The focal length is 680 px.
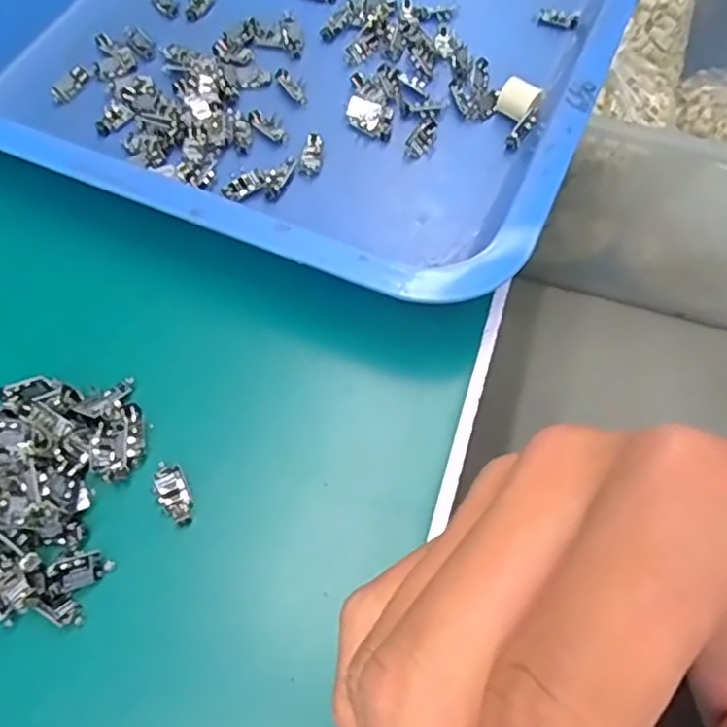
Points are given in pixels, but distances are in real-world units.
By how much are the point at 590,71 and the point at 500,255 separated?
128 millimetres

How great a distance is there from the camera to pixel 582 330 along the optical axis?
1167mm

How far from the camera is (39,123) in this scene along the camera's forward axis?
0.368 metres

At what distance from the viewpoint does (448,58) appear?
0.386 m

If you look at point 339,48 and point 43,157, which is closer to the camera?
point 43,157

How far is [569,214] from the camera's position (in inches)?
41.68

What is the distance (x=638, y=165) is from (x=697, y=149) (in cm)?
8.4

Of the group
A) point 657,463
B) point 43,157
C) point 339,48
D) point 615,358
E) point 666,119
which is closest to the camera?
point 657,463

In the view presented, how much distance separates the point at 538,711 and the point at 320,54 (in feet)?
1.225

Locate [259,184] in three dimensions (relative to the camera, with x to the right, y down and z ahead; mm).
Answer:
(-52, -91, 343)

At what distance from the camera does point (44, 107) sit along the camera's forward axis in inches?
14.68

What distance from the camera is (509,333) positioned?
1155 mm

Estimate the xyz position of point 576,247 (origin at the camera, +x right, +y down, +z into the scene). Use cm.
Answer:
(35.2, -19.2, 111.7)

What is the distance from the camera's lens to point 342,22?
39.5 centimetres

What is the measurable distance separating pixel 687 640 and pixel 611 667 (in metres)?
0.012

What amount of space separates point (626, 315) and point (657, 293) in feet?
0.207

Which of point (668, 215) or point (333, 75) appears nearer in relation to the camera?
point (333, 75)

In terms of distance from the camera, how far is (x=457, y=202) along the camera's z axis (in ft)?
1.133

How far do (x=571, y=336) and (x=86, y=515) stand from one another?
1.013 m

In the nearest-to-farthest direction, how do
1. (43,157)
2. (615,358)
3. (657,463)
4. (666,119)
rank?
(657,463)
(43,157)
(666,119)
(615,358)

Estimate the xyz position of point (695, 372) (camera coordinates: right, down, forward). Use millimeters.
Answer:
(565, 16, 1154)

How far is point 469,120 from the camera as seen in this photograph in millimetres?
369

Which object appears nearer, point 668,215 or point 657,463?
point 657,463
